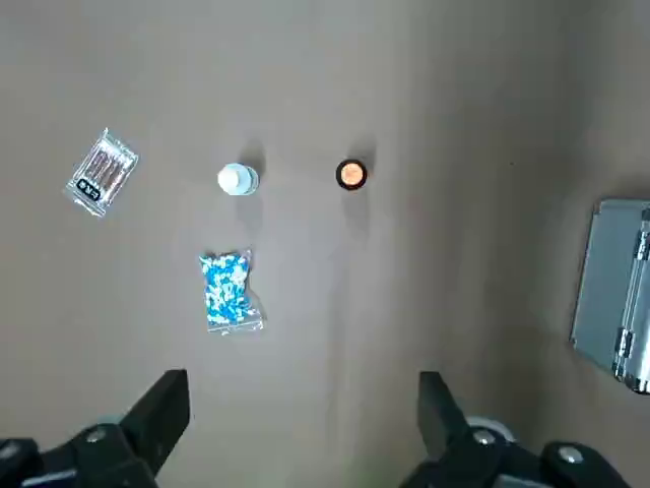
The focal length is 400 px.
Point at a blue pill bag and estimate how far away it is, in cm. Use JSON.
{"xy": [231, 304], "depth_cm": 65.8}
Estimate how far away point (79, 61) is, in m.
0.615
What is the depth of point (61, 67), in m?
0.617
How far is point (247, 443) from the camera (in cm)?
70.5
